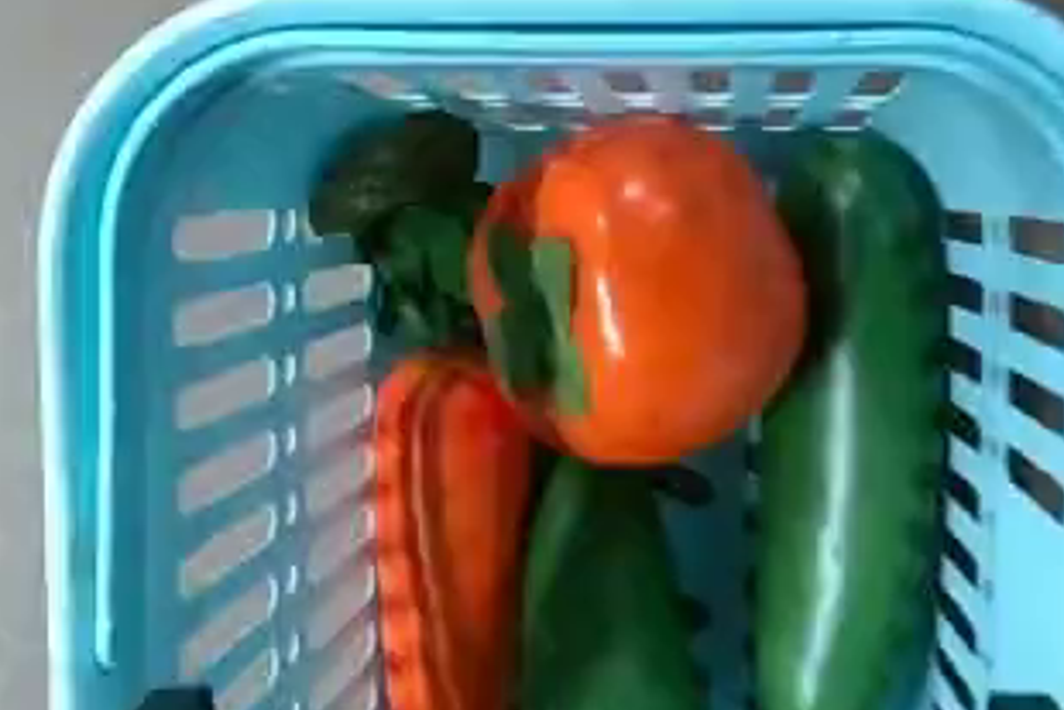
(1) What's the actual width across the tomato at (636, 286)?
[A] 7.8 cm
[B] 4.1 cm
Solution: [A]
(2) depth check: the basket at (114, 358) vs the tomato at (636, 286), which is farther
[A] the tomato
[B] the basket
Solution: [A]
